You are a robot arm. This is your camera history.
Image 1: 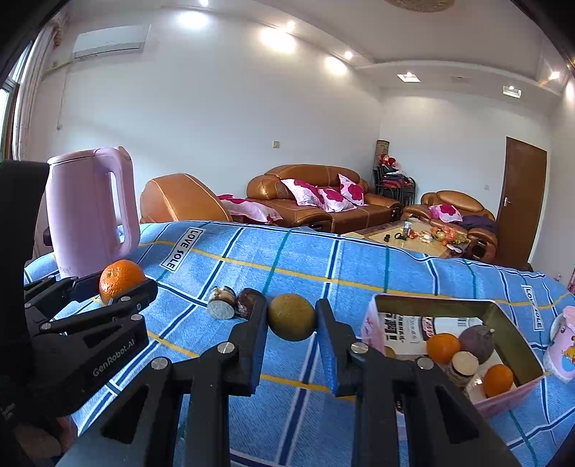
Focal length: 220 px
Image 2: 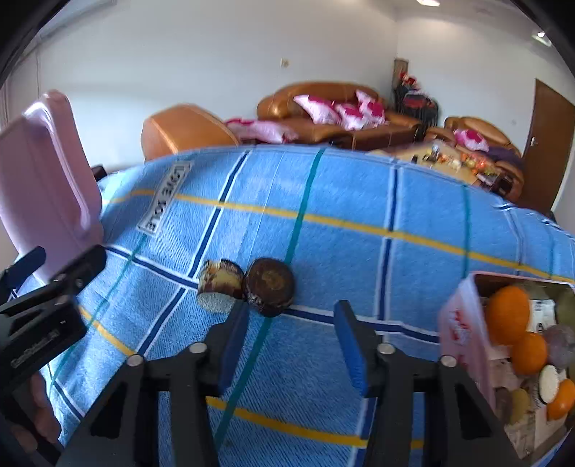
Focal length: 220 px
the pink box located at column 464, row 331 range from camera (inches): 3.7
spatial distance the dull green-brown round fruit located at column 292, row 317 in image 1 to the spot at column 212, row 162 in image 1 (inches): 93.2
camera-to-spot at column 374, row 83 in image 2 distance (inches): 108.0
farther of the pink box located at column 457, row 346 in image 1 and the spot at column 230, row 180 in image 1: spot at column 230, row 180 in image 1
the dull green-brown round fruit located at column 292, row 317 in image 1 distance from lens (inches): 4.1
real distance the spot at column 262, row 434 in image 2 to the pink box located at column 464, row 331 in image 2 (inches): 5.2
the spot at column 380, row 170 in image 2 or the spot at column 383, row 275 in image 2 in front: spot at column 383, row 275 in image 2
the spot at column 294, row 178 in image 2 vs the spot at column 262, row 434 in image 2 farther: spot at column 294, row 178 in image 2
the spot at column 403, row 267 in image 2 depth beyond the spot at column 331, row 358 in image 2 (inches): 1.6
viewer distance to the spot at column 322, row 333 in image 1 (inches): 3.7
